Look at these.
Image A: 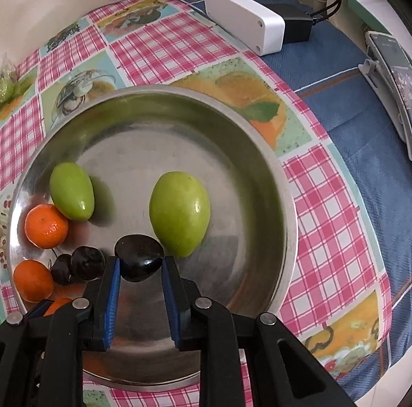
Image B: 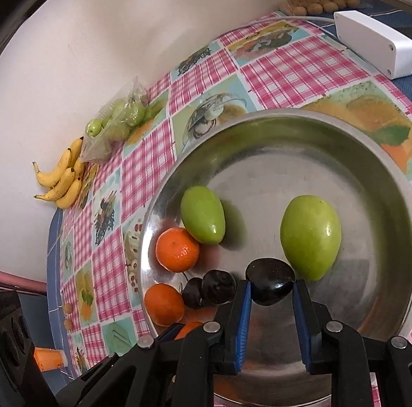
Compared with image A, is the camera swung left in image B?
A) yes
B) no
A)

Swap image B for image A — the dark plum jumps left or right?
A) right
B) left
B)

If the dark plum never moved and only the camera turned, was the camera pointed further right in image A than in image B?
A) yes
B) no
A)

